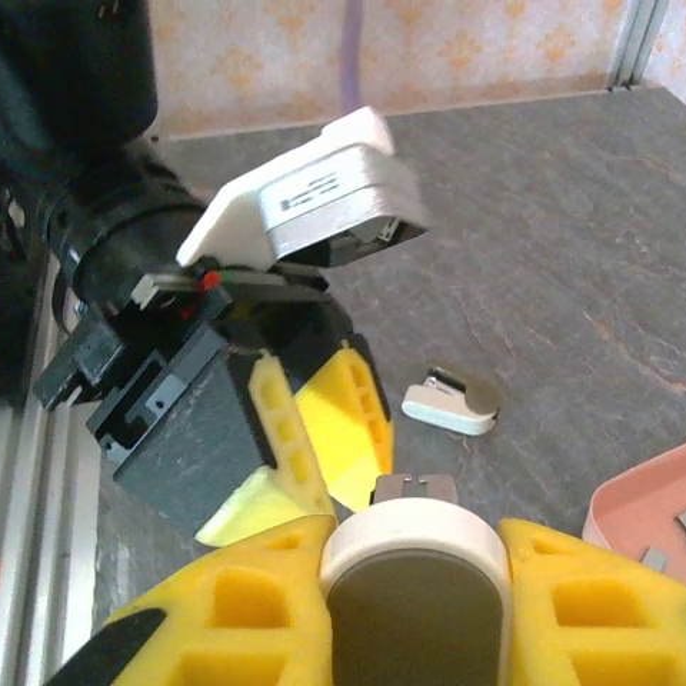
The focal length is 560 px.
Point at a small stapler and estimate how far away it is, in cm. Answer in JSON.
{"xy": [415, 570], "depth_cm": 7.1}
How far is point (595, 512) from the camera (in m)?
0.341
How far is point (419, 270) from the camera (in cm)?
50.5
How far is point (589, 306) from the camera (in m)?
0.488
